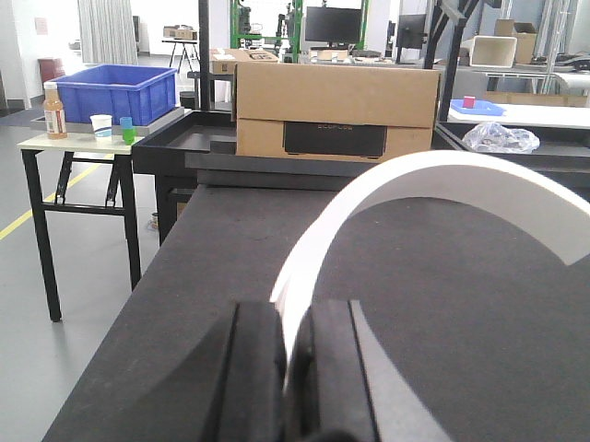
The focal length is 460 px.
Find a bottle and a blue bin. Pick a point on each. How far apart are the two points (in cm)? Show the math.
Bottle: pixel (52, 105), depth ≈ 159.2 cm
Blue bin: pixel (140, 92), depth ≈ 166.9 cm
Difference across the image ≈ 28.6 cm
Depth difference = 166.9 − 159.2 = 7.7 cm
Straight-line distance = √(difference across the image² + depth difference²) = √(28.6² + 7.7²) = 29.6 cm
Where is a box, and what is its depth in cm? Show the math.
Pixel: (333, 112)
Edge pixels: (234, 108), (434, 117)
Size in pixels = √((434 − 234)² + (117 − 108)²) = 200 px
True size ≈ 46.1 cm
Distance from the camera = focal length × true size / size in pixels = 460 × 46.1 / 200 = 106.0 cm
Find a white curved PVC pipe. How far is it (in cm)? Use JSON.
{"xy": [502, 188], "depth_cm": 16.9}
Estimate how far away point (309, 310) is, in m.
0.10
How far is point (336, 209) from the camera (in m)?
0.15
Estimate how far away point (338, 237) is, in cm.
88.3
